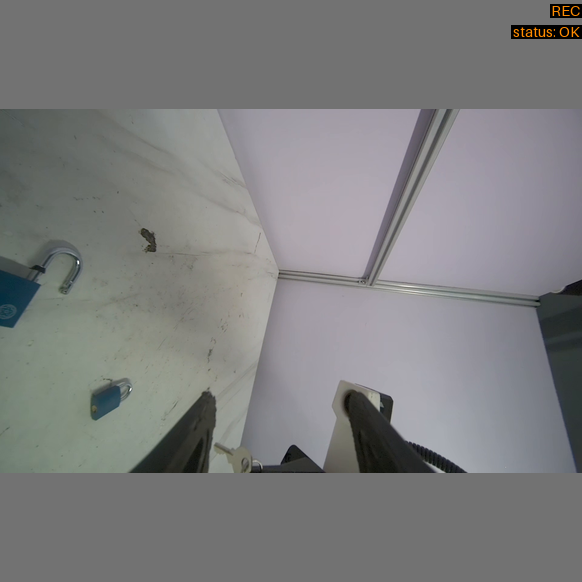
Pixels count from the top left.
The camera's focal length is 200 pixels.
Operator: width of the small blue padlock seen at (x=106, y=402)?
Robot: 2.9 cm.
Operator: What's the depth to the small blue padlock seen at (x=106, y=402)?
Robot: 23.0 cm.
